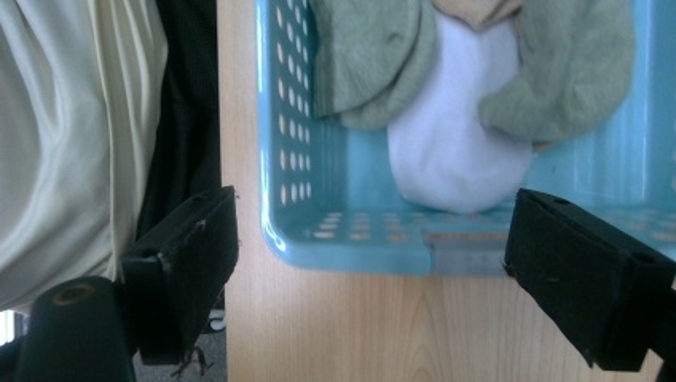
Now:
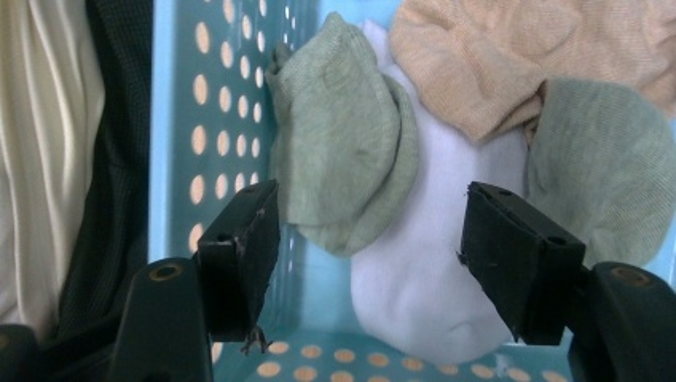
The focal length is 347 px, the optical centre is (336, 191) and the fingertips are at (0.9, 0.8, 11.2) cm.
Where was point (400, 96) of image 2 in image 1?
out of view
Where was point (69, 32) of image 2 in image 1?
out of view
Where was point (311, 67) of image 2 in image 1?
out of view
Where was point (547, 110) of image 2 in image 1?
out of view
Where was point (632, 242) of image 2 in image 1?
[605, 89]
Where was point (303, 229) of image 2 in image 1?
[346, 118]
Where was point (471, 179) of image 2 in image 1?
[476, 60]
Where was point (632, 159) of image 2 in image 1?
[596, 18]
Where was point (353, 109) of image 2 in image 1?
[382, 7]
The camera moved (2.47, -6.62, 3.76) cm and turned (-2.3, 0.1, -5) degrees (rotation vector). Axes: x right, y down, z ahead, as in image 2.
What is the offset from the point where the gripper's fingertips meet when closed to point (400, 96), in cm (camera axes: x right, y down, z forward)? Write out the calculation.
Same point in image 1: out of view, so can't triangulate
Depth ≈ 12.9 cm
Right of the camera = (x - centre x) · depth / focal length = (400 - 336) · 12.9 / 347 = 2.4 cm
Down from the camera = (y - centre y) · depth / focal length = (96 - 191) · 12.9 / 347 = -3.5 cm
From the fingertips = (right, down, depth) - fingertips = (2.4, -3.5, 12.9) - (0.9, 0.8, 11.2) = (1.5, -4.3, 1.7) cm
Would closing now pinch that exact spot? no
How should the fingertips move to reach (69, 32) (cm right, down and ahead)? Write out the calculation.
Same point in image 1: out of view, so can't triangulate
Depth ≈ 18.0 cm
Right of the camera ≈ -14.0 cm
Down from the camera ≈ -8.4 cm
From the fingertips = (right, down, depth) - fingertips = (-14.0, -8.4, 18.0) - (0.9, 0.8, 11.2) = (-14.9, -9.2, 6.8) cm
Would closing now pinch that exact spot? no
